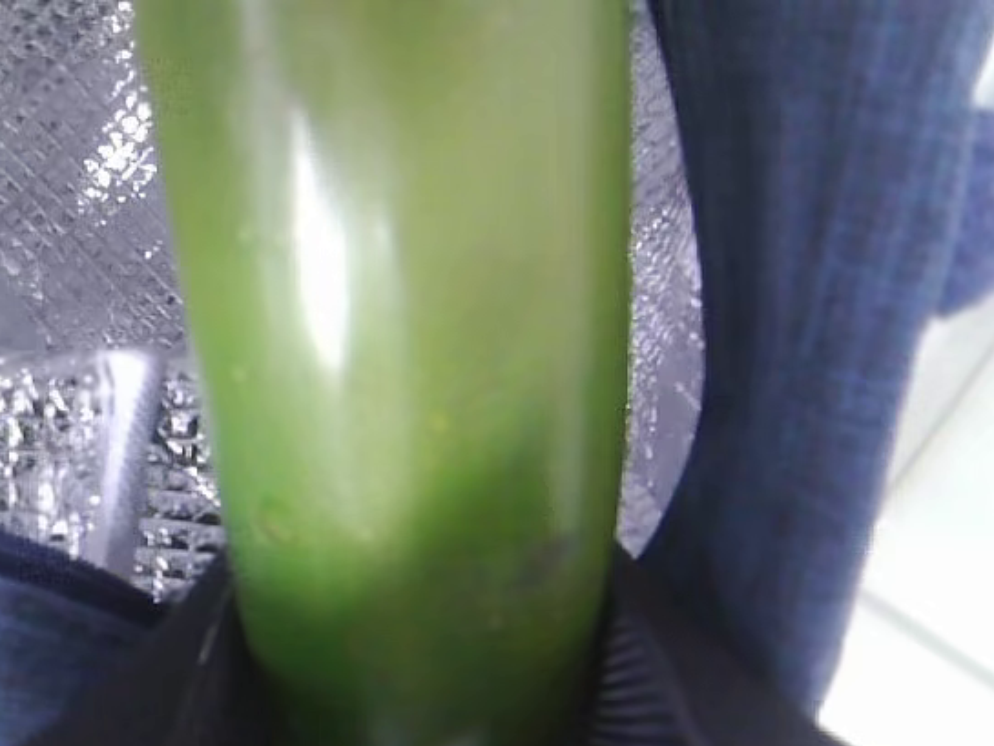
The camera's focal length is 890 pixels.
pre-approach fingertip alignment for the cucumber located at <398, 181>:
0 centimetres left / 6 centimetres up
